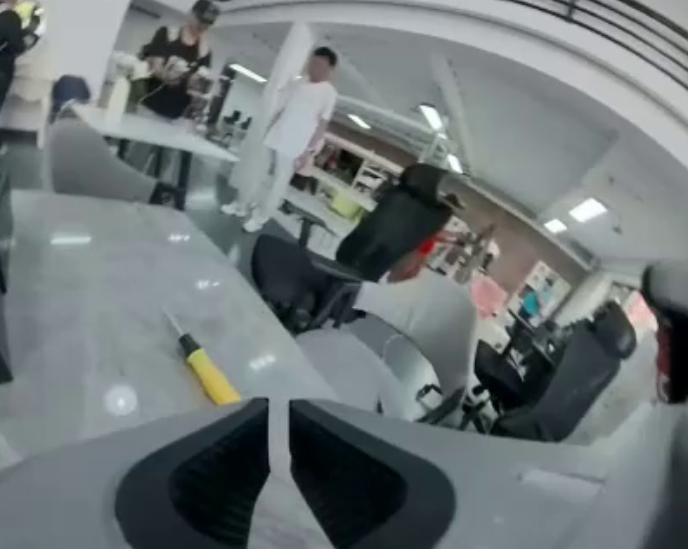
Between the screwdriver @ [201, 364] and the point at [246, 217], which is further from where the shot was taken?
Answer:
point at [246, 217]
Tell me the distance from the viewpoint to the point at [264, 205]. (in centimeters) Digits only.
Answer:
227.4
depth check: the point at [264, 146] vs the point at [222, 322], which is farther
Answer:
point at [264, 146]
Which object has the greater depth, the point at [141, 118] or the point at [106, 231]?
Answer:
point at [141, 118]
